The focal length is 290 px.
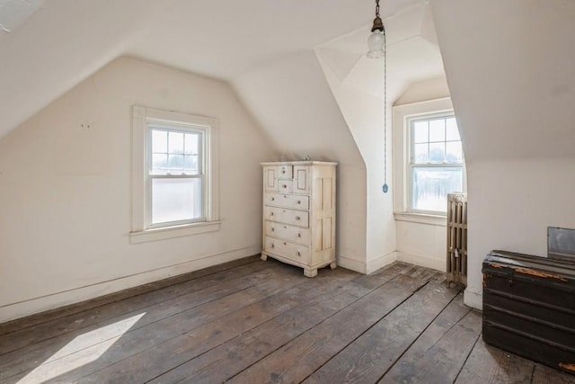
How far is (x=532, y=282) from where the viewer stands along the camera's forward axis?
1.87m

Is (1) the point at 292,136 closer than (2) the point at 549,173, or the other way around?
(2) the point at 549,173

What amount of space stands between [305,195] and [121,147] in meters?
1.99

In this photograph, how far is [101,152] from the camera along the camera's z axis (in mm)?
2734

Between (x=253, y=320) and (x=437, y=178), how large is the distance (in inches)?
104

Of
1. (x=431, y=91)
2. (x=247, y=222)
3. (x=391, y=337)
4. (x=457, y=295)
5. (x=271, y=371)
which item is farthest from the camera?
(x=247, y=222)

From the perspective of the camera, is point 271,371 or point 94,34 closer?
point 94,34

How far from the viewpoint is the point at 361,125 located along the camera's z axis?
3281mm

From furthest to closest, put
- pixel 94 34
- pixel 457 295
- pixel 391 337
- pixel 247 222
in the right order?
1. pixel 247 222
2. pixel 457 295
3. pixel 391 337
4. pixel 94 34

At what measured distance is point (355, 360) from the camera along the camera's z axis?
73.5 inches

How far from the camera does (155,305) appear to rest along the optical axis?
2.61 m

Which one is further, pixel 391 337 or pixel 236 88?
pixel 236 88

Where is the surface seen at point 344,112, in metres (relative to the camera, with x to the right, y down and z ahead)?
(0.60, -0.84, 3.04)

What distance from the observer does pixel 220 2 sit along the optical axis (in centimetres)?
191

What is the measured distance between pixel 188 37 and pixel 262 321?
96.1 inches

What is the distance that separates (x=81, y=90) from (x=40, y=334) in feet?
6.66

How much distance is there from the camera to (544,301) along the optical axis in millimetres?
1838

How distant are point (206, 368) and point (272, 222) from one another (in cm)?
214

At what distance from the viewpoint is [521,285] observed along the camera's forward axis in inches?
75.7

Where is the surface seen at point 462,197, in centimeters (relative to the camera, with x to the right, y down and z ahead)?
(178, 5, 293)

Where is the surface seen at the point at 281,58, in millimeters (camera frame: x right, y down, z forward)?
(-58, -1321, 2854)

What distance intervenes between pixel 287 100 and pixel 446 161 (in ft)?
6.52

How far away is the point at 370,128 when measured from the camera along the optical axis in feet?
11.2
